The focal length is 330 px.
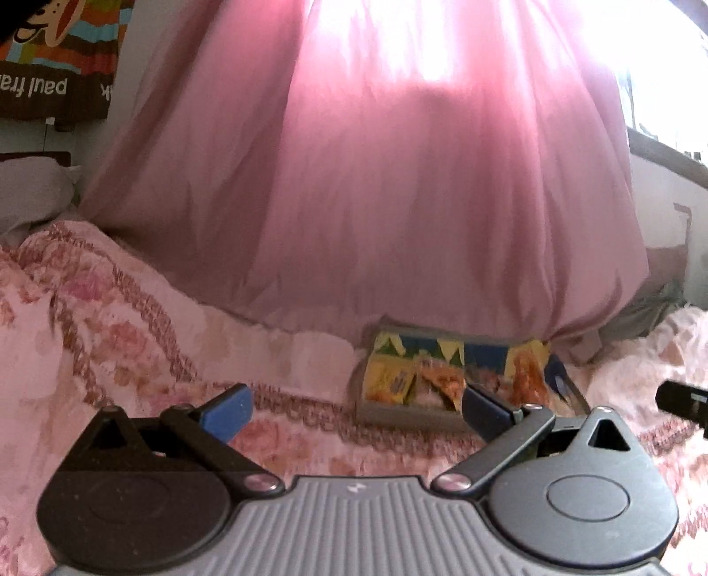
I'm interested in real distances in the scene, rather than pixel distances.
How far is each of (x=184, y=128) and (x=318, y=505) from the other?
2.707ft

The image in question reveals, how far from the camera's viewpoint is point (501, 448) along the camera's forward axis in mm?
73

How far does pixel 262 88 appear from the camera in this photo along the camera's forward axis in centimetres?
65.0

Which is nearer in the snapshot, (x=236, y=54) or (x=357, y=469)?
(x=357, y=469)

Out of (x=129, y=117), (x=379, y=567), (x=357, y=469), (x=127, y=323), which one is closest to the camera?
(x=379, y=567)

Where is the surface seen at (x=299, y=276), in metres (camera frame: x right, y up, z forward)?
(-0.137, 0.072, 0.751)

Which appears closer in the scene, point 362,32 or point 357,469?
point 357,469

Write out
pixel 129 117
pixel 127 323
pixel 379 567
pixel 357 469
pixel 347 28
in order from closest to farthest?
1. pixel 379 567
2. pixel 357 469
3. pixel 127 323
4. pixel 347 28
5. pixel 129 117

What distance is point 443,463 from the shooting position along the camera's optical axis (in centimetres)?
34.5

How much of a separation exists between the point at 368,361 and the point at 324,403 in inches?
4.77

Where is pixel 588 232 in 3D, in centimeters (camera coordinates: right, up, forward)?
(44.4, 14.4, 50.8)

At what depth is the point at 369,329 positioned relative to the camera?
0.630m

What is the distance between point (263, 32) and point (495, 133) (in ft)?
1.959

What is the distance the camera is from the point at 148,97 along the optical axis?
0.569 metres

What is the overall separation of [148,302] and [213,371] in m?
0.162

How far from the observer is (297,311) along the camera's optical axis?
0.683m

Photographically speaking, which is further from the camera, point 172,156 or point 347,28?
point 172,156

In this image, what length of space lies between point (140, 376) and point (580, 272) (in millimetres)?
771

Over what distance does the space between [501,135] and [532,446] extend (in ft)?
2.028

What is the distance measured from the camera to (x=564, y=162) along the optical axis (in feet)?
1.663

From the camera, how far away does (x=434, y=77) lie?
0.594 m

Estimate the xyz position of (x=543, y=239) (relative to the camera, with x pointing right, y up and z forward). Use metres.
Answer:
(0.344, 0.127, 0.533)

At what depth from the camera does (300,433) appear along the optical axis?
0.390m
